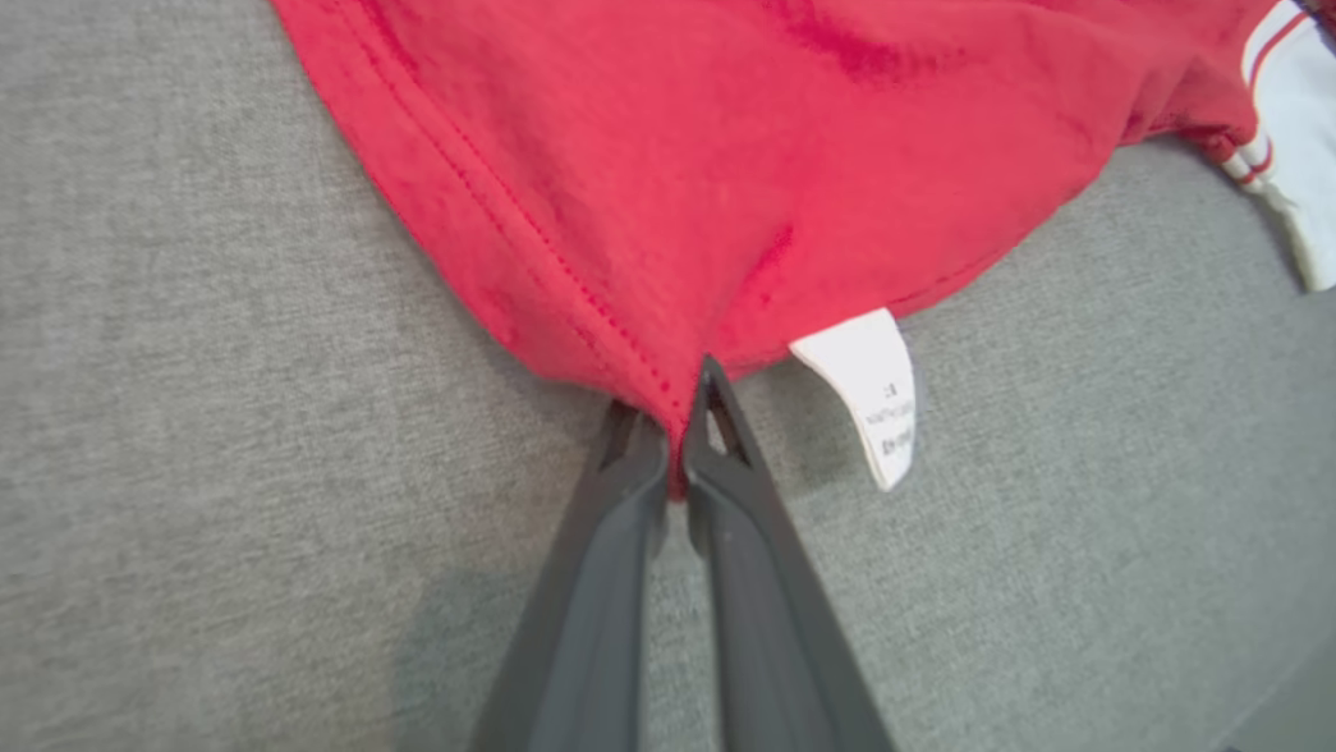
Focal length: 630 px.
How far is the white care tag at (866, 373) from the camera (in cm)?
12.1
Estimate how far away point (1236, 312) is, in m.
0.20
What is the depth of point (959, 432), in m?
0.15
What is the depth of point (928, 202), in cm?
15.1
